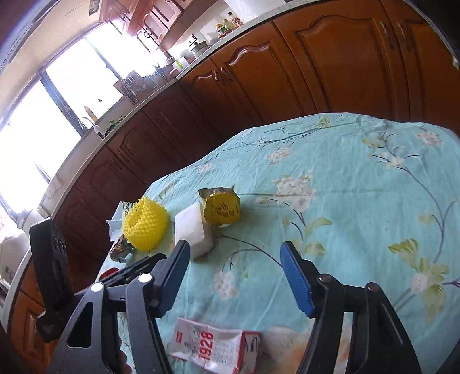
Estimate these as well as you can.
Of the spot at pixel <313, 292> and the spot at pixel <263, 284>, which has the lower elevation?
The spot at pixel <263, 284>.

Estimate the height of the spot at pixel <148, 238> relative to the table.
About 27 mm.

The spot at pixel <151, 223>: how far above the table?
About 36 mm.

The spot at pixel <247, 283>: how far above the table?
About 0 mm.

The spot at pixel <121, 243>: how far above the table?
About 40 mm.

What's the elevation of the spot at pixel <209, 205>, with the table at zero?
About 47 mm.

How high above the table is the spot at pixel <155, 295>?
About 116 mm.

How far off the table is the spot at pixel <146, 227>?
About 42 mm.

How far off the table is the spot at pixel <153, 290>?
About 117 mm.

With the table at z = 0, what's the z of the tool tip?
About 65 mm.

